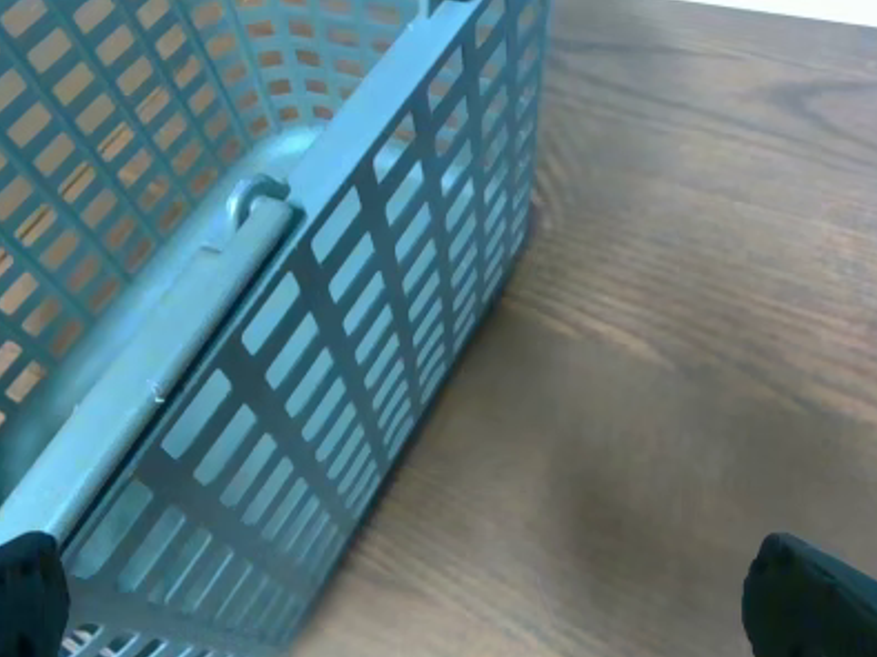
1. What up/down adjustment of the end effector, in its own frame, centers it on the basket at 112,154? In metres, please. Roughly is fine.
Go 0.03 metres down.
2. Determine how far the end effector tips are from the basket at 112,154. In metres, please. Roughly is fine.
I'd put it at 0.43 metres.
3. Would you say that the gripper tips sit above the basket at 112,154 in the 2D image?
No.
